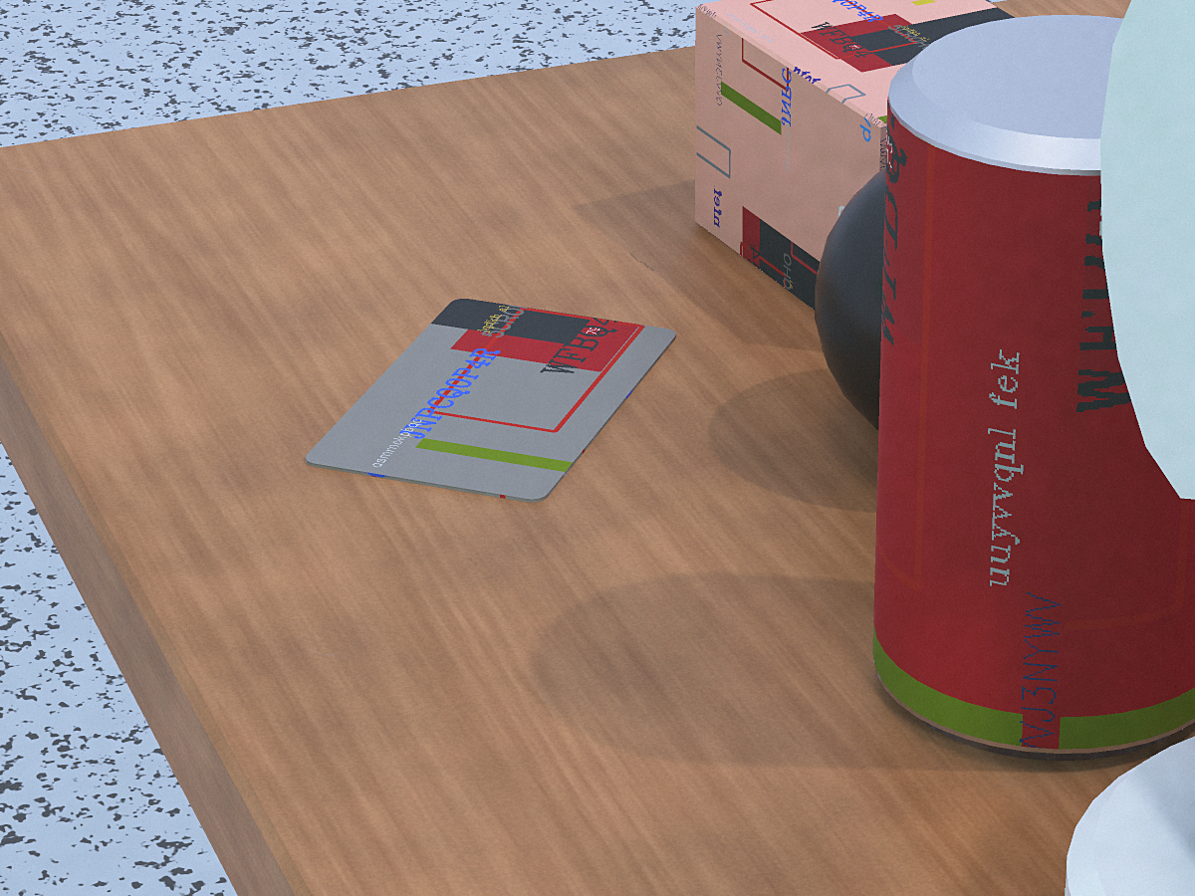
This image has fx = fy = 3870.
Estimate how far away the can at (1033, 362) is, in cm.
69.8
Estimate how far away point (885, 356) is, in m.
0.692
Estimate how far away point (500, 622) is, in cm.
75.0
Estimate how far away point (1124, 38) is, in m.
0.569
